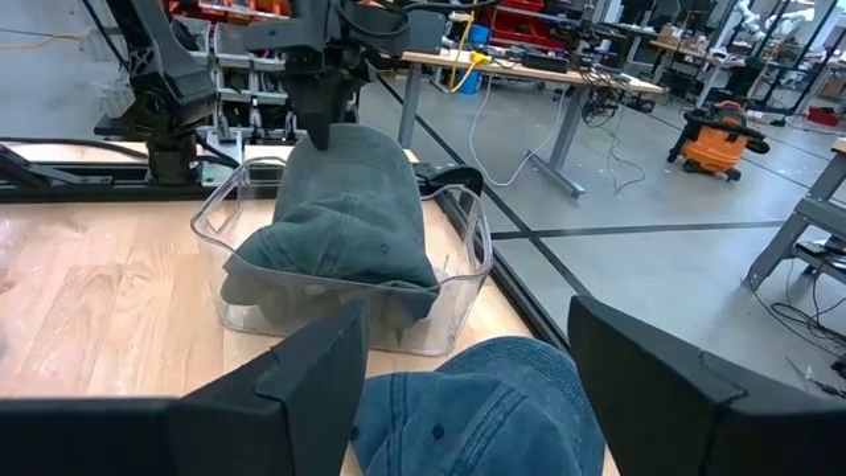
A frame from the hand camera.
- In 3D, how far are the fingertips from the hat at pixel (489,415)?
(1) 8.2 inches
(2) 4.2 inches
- 1
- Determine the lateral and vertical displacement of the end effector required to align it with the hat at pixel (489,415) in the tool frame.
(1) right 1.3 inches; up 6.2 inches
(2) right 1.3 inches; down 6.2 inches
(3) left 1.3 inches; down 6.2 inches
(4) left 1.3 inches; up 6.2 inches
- 2
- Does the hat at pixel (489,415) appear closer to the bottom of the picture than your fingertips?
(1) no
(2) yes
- 2
